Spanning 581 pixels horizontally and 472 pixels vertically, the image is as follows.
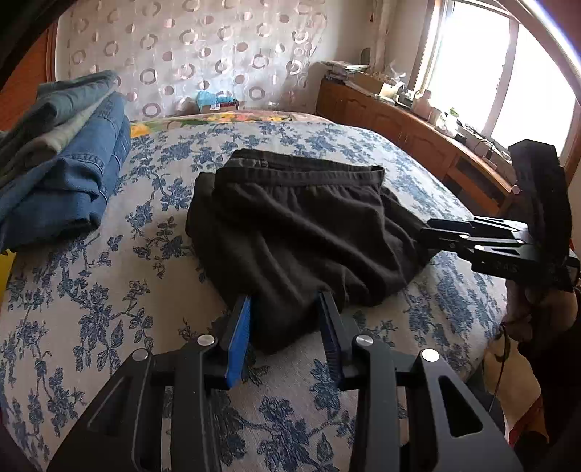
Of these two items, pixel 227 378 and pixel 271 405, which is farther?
pixel 271 405

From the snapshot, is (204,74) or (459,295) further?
(204,74)

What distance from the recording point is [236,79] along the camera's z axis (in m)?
1.471

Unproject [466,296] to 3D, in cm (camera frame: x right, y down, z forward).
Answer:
(18.7, 5.3, 17.2)

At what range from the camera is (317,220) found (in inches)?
5.96

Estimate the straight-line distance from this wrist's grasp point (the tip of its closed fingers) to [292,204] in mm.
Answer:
64

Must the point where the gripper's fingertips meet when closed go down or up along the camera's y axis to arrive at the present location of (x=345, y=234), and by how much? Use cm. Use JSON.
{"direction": "up", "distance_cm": 4.2}

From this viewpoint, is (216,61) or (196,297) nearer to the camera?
(196,297)

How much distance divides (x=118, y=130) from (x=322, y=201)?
0.234 m

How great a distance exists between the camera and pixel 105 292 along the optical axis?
0.123 m

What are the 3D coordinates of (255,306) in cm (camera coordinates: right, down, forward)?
(-1.6, 3.3, 11.5)

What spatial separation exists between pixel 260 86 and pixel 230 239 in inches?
77.81

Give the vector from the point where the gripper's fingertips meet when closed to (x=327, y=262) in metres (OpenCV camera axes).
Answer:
(0.026, -0.024, 0.005)

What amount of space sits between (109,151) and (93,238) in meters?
0.084

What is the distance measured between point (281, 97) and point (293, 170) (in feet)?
6.500

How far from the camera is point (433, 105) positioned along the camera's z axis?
1135 millimetres

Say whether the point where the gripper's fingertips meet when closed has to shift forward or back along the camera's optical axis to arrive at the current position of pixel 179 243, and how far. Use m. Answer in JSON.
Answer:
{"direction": "forward", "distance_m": 0.034}

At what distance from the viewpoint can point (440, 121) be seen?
1.091 metres

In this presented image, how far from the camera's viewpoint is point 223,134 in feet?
1.037

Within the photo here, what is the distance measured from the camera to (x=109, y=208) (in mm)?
177

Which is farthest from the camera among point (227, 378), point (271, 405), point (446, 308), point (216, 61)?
point (216, 61)

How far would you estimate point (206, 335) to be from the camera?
7.9 cm

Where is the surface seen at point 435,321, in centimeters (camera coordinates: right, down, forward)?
(12.7, 6.4, 15.1)

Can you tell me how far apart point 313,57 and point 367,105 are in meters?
0.719

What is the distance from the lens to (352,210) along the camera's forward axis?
154 mm

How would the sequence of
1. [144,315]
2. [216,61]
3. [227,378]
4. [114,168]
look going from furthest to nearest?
[216,61] → [114,168] → [144,315] → [227,378]

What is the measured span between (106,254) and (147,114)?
1.901m
